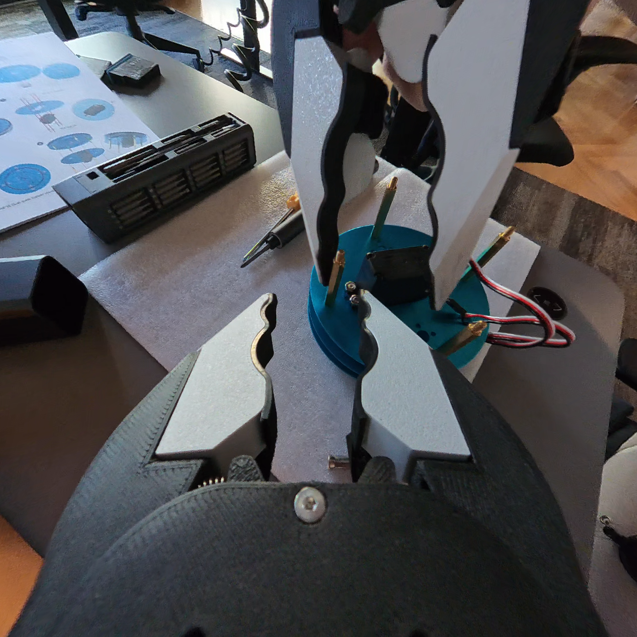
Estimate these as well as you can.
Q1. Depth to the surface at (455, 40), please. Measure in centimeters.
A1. 7.8 centimeters

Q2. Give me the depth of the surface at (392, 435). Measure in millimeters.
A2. 66 millimeters

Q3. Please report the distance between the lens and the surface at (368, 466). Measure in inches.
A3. 2.3 inches

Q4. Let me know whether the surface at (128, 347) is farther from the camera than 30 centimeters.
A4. No

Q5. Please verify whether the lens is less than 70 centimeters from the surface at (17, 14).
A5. No

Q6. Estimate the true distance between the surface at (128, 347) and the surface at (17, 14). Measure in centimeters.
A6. 326.5 centimeters

